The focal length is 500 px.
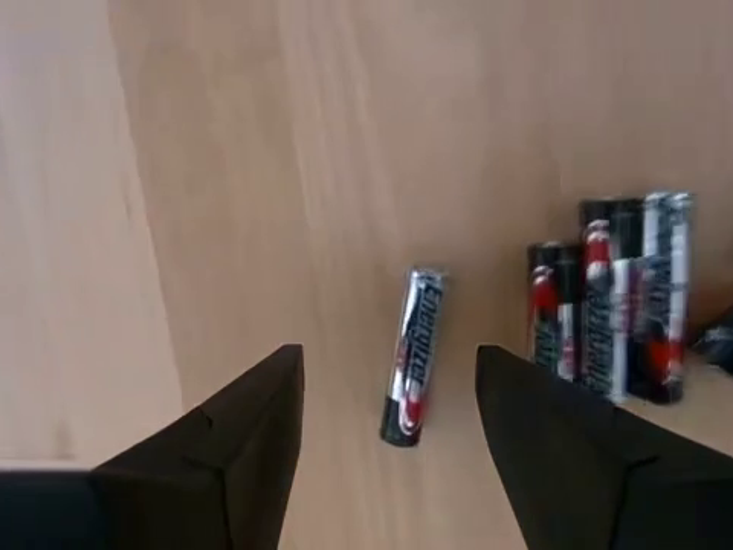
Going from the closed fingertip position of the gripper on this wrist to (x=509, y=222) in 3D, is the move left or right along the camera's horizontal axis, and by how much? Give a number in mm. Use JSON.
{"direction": "right", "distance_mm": 24}

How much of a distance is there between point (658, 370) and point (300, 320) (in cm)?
8.2

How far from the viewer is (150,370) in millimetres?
144

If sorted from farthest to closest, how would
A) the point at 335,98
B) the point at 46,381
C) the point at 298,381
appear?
1. the point at 46,381
2. the point at 335,98
3. the point at 298,381

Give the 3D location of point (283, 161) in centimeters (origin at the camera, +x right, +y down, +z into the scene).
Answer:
(-2.1, -2.8, 12.2)

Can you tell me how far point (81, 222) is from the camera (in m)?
0.142

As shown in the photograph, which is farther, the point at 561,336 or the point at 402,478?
the point at 402,478

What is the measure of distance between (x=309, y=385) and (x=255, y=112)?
7.1 cm

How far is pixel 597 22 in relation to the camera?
0.100 m

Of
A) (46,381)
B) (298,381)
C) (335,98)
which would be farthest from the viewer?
(46,381)

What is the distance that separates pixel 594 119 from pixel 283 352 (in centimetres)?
7.9

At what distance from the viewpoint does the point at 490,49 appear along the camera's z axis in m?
0.106

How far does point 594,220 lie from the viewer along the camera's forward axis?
0.099 meters

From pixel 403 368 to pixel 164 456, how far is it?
0.221ft

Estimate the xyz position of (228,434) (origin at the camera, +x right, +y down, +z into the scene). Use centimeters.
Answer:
(-1.8, 2.1, 6.4)

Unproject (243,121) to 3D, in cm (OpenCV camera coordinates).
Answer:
(-3.1, -3.8, 12.3)

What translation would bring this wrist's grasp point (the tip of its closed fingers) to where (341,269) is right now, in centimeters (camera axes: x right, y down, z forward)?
(-1.4, -2.2, 1.4)

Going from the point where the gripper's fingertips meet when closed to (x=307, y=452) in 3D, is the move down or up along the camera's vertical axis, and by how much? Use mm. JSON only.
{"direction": "down", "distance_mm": 29}

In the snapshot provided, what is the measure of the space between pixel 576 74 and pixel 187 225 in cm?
10.0

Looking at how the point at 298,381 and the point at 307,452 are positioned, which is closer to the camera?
the point at 298,381

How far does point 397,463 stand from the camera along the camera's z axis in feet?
0.420

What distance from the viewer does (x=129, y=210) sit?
0.137 m

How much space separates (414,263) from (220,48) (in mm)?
72

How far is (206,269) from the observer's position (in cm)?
13.3

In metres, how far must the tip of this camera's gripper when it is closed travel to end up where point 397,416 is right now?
0.016

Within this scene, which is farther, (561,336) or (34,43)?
(34,43)

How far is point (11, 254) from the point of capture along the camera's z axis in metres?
0.151
